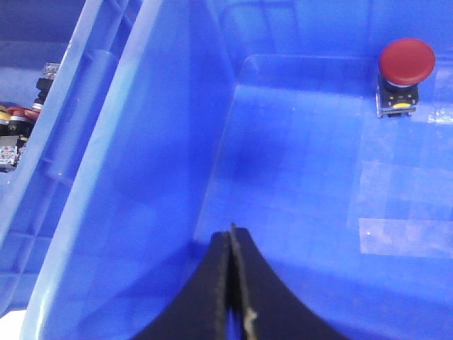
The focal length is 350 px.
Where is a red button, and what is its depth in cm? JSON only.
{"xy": [408, 59], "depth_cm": 26.7}
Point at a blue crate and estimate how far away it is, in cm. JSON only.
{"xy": [238, 118], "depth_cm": 38.1}
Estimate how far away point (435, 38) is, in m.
0.306
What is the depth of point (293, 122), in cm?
36.2
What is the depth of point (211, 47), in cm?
32.8
